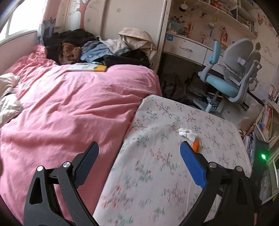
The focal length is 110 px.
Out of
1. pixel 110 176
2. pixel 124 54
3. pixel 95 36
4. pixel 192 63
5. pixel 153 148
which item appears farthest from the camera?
pixel 192 63

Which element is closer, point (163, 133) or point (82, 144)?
point (82, 144)

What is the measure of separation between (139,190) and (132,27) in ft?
3.83

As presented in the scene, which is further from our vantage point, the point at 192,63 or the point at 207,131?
the point at 192,63

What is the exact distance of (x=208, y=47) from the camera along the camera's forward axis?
72.9 centimetres

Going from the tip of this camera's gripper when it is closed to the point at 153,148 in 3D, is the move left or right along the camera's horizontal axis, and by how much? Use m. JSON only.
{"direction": "right", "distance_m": 0.036}

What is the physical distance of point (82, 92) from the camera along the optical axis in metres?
0.32

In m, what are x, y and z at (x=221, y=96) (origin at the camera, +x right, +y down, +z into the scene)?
(1.155, -0.234, 1.148)

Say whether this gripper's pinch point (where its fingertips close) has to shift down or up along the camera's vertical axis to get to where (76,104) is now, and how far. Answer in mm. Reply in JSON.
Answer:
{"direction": "up", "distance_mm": 62}

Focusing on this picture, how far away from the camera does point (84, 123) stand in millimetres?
228

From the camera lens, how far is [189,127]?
346mm

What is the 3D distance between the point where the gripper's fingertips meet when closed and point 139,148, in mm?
129

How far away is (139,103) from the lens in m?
0.39

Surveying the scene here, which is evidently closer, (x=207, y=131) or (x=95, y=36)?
(x=207, y=131)

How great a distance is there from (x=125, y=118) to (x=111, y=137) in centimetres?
7.4

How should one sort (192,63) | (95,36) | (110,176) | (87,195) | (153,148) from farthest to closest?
(192,63) > (95,36) > (153,148) > (110,176) > (87,195)

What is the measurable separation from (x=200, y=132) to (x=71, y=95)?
18.14 inches

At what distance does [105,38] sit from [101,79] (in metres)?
0.87

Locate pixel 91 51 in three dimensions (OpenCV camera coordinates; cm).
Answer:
(-37.6, -48.8, 68.9)

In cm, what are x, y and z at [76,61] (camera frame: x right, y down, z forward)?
(-50.8, -42.1, 70.5)

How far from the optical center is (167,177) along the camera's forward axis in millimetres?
201

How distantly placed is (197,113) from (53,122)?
50.6 centimetres

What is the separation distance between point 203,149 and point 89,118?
13.14 inches

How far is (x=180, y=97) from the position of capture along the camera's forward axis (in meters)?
1.33

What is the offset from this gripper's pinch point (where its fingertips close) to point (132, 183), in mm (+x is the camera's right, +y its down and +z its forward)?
(-12, 105, 49)

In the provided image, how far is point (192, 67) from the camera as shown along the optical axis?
130.7 cm

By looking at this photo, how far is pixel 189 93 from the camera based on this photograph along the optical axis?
1.29m
